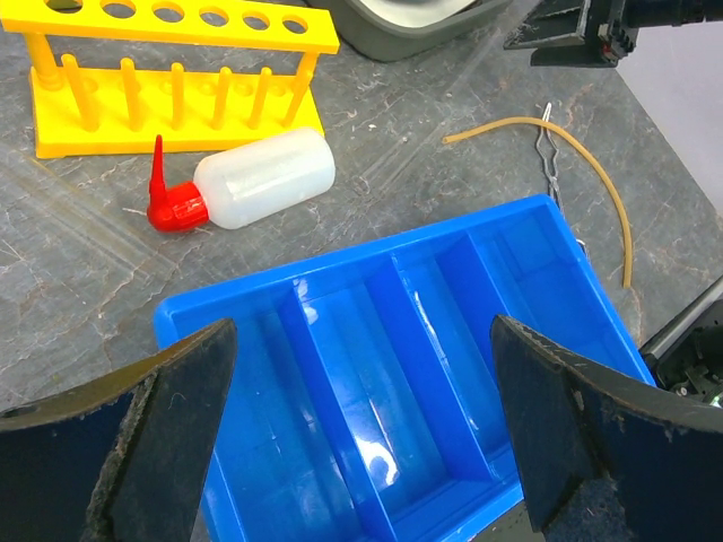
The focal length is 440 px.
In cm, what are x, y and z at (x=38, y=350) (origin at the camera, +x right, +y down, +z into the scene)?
(-21.8, 5.2, 29.0)

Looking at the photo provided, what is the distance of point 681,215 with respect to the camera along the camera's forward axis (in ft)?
2.069

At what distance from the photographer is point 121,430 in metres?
0.079

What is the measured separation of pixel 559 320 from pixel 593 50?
27.5 centimetres

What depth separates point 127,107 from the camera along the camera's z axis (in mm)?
360

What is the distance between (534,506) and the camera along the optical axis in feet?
0.363

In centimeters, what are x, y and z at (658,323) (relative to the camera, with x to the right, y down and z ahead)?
(34.9, 6.1, 52.7)

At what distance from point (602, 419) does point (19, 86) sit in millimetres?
452

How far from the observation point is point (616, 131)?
64.6 cm

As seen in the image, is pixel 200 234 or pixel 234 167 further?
pixel 200 234

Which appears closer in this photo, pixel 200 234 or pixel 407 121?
pixel 200 234

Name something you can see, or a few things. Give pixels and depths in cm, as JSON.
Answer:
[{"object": "bottle", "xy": [254, 177], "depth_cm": 33.8}, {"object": "rack", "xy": [177, 102], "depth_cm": 34.0}]

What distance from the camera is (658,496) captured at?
65 millimetres

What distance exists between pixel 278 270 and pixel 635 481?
0.779 feet

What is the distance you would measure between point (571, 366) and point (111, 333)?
31.1cm

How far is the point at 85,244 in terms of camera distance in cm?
32.4

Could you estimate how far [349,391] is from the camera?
353 mm
